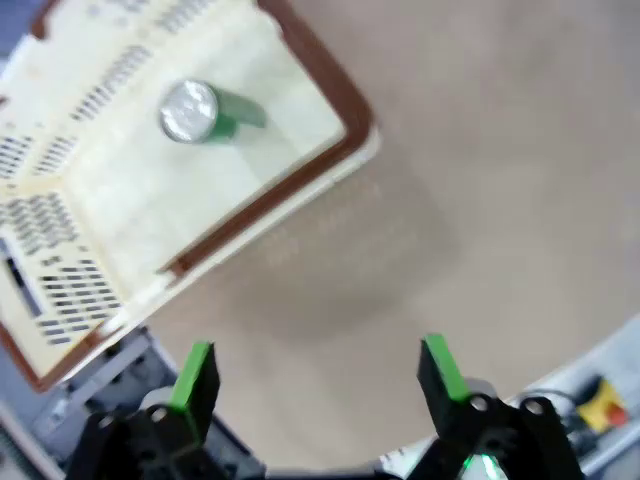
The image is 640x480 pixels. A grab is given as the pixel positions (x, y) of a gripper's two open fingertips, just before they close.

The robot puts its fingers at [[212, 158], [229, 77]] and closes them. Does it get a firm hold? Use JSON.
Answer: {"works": true}

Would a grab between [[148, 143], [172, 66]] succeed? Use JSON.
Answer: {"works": false, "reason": "misses"}

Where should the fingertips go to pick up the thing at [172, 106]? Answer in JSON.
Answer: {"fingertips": [[193, 156], [216, 74]]}

